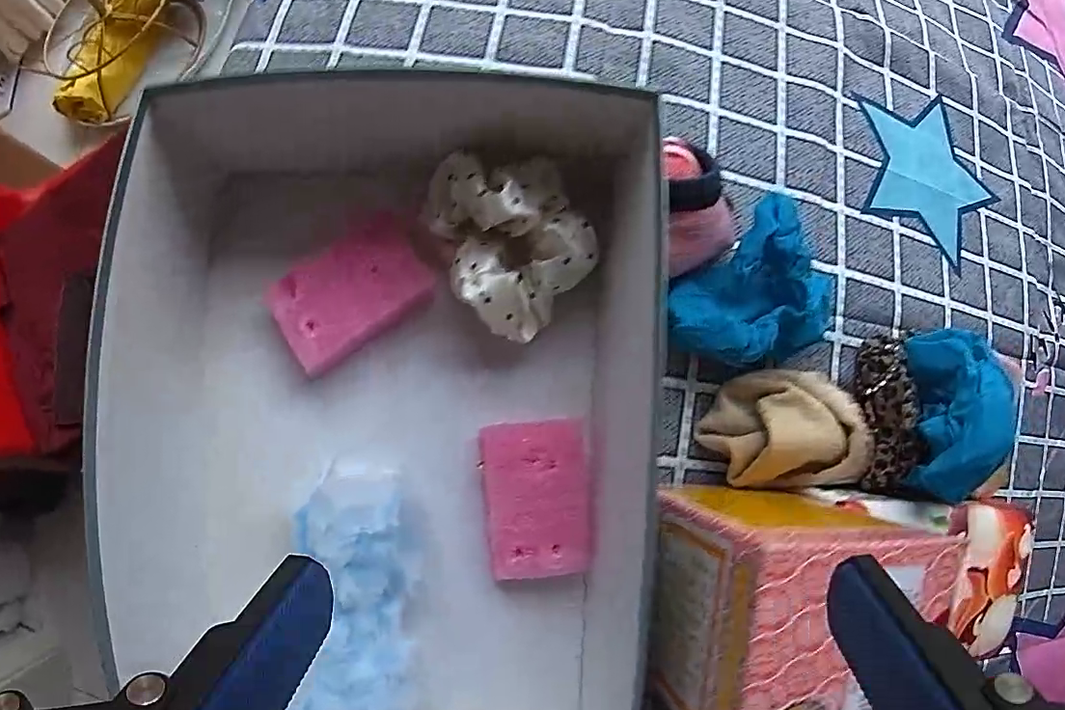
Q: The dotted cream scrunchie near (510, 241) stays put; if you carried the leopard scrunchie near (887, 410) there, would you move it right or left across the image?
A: left
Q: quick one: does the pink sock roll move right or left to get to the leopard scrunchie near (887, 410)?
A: right
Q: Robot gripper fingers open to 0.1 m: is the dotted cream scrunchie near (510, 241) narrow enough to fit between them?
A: Yes.
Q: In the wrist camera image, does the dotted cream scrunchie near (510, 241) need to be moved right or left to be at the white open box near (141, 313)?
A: left
